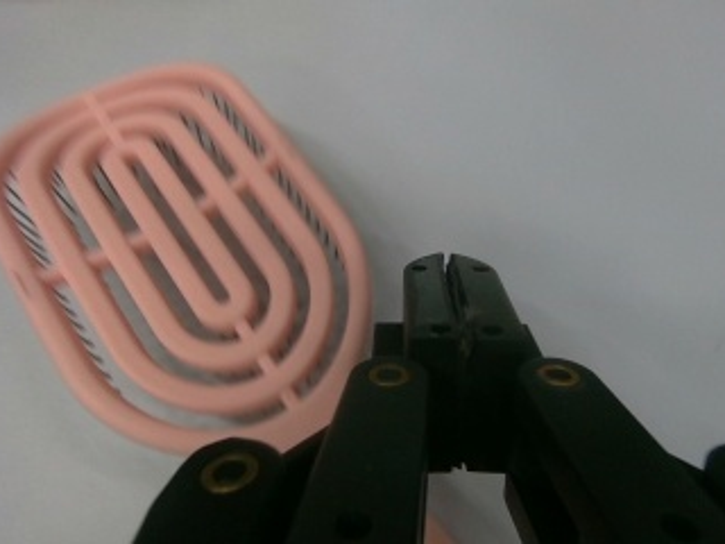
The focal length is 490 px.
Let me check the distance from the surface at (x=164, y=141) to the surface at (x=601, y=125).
Roughly 15.1 cm.
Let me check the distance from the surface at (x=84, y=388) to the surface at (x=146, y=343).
Roughly 3.8 cm.
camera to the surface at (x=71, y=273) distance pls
Roughly 11.9 cm.
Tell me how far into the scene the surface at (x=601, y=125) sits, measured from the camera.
Roughly 18.0 cm.
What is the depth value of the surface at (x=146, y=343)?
Roughly 14.7 cm.
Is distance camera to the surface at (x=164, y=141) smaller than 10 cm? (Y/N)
N.
